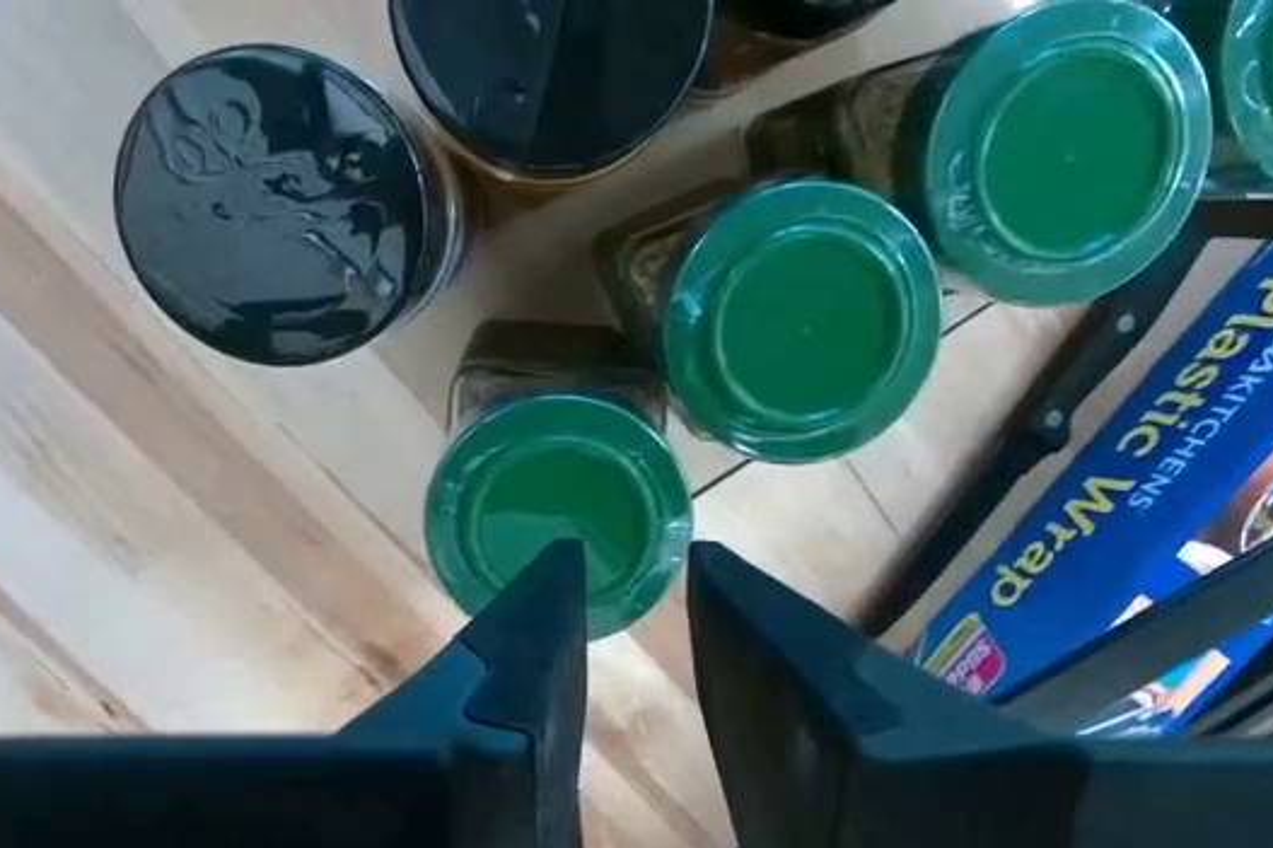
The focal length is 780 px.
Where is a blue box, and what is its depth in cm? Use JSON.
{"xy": [1134, 544], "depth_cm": 25.6}
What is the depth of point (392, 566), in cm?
29.5
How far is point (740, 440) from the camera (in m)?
0.12
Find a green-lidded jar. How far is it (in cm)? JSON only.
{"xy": [554, 513], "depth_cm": 12.8}
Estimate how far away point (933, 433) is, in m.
0.29
